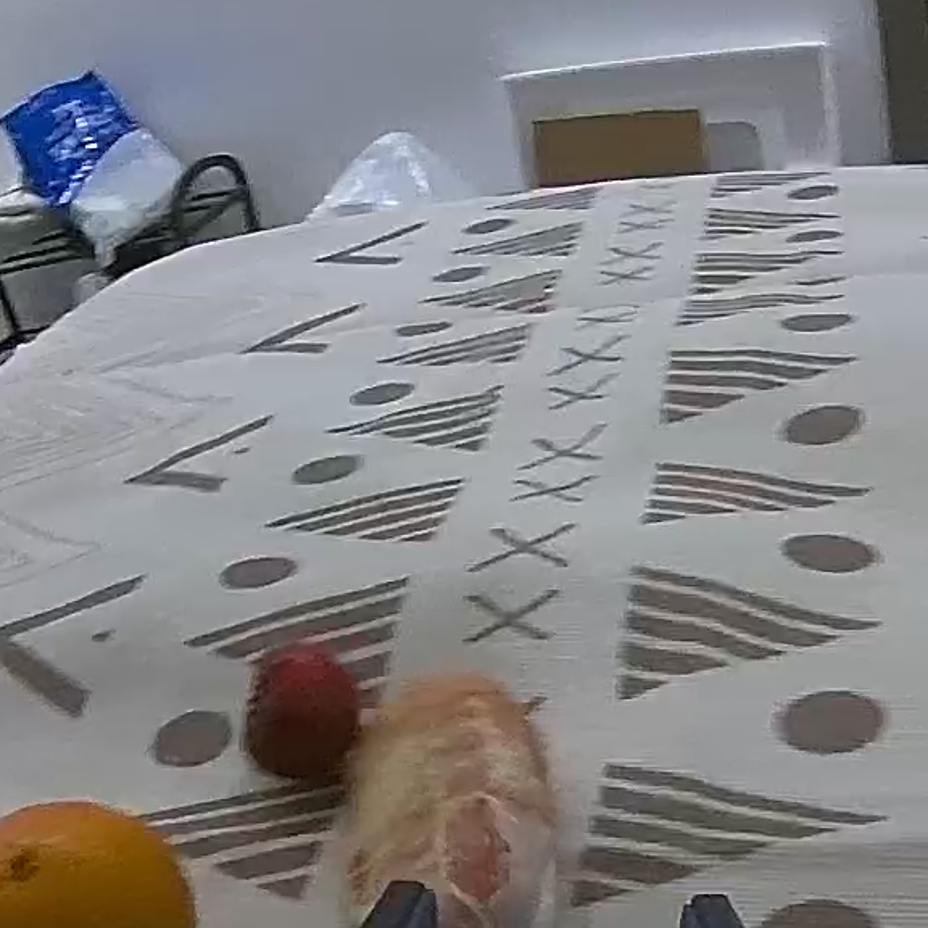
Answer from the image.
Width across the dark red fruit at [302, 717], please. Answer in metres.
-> 0.020m
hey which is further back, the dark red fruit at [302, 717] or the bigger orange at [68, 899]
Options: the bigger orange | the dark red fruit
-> the dark red fruit
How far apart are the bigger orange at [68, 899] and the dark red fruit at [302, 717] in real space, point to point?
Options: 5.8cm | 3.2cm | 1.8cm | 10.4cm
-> 5.8cm
